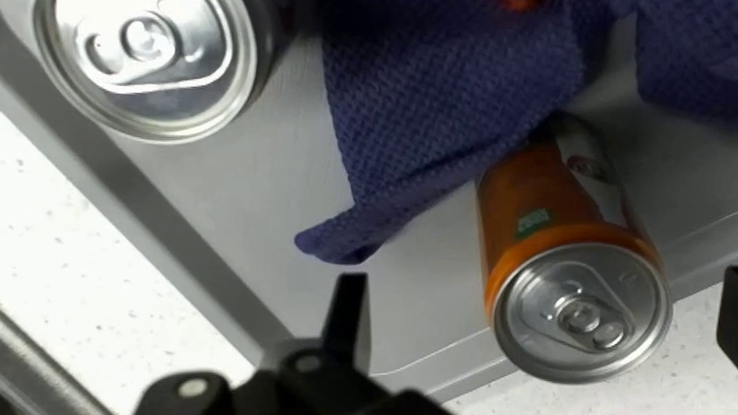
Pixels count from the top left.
Looking at the spot at x=473, y=307 and the spot at x=685, y=188, the camera sits closer to the spot at x=685, y=188.
The straight-line distance between the spot at x=473, y=307 and the spot at x=219, y=228 is 12.9 cm.
In this photo, of the spot at x=50, y=369 and the spot at x=31, y=153, the more distant one is the spot at x=50, y=369.
The spot at x=523, y=67 sits 25.4 cm from the camera.
Relative to the spot at x=682, y=103, the spot at x=219, y=228 is further back by 7.5 cm.
